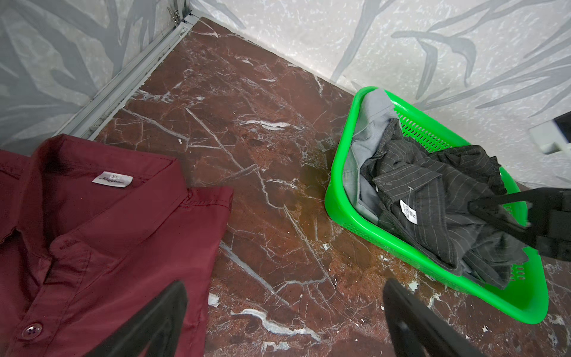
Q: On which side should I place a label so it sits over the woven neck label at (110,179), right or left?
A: left
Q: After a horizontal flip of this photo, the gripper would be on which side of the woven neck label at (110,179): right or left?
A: left
